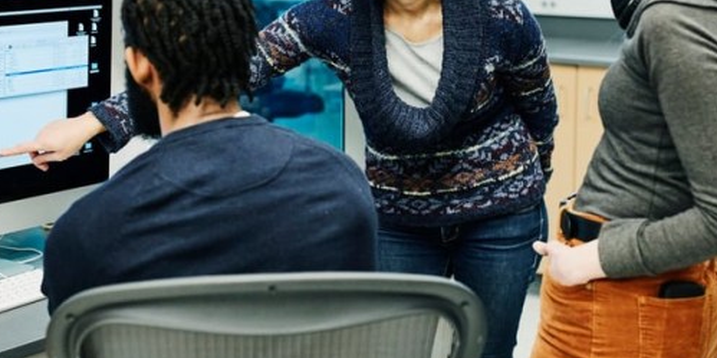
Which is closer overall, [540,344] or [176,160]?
[176,160]

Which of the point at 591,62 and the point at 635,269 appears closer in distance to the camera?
the point at 635,269

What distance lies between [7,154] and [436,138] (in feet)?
2.25

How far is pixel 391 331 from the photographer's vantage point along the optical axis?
4.29 feet

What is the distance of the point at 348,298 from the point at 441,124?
0.98 m

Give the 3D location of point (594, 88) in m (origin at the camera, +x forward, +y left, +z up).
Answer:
(4.29, -0.75, 0.29)

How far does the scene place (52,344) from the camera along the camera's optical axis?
126cm

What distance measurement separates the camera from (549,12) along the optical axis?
4989mm

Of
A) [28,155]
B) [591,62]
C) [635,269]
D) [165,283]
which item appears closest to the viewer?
[165,283]

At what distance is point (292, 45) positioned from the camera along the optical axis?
230 centimetres

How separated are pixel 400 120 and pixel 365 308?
3.19 ft

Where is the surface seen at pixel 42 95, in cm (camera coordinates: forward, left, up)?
(213, 51, 13)

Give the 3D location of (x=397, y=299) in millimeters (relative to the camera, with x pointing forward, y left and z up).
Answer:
(1259, -36, -112)

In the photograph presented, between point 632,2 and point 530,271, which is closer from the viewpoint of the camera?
point 632,2

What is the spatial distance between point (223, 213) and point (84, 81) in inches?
35.1

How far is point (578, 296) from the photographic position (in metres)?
1.74

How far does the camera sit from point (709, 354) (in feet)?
5.87

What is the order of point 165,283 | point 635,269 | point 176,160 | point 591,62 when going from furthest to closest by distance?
point 591,62 > point 635,269 > point 176,160 > point 165,283

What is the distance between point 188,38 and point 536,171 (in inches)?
40.3

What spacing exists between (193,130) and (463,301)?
0.35 m

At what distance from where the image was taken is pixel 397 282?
1229 millimetres

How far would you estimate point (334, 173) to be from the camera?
1.45 metres

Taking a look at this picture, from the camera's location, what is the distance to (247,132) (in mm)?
1430
